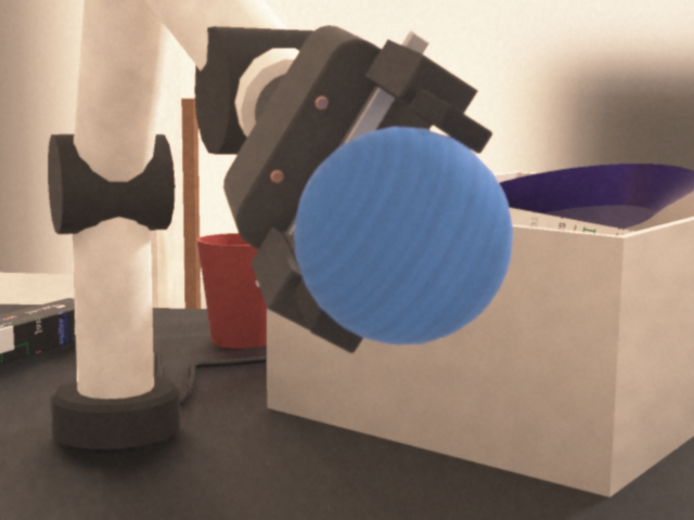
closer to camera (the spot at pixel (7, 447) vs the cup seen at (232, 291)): the spot at pixel (7, 447)
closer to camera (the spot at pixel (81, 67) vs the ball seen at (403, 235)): the ball seen at (403, 235)
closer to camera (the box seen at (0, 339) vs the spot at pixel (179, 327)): the box seen at (0, 339)
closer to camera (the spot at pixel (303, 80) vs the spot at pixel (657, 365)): the spot at pixel (303, 80)
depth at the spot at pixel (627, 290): 65.3 centimeters
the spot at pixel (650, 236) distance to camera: 67.3 centimeters
